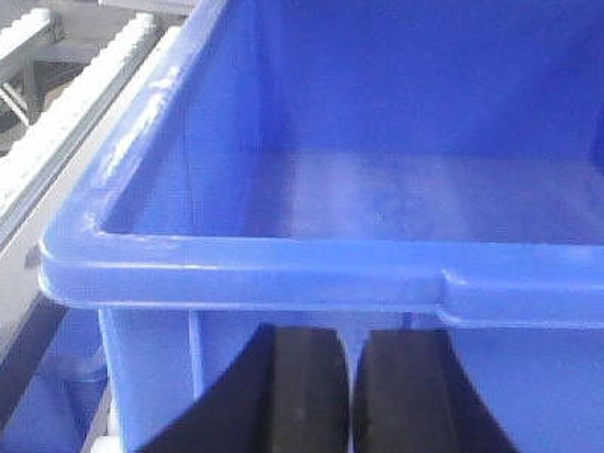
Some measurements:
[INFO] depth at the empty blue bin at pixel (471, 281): 0.21 m
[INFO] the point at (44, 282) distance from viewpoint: 0.22 m
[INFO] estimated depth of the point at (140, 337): 0.24 m
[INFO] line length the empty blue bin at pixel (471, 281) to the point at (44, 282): 0.12 m
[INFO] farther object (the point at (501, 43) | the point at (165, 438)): the point at (501, 43)
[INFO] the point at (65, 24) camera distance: 1.10 m
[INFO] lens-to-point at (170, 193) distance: 0.32 m
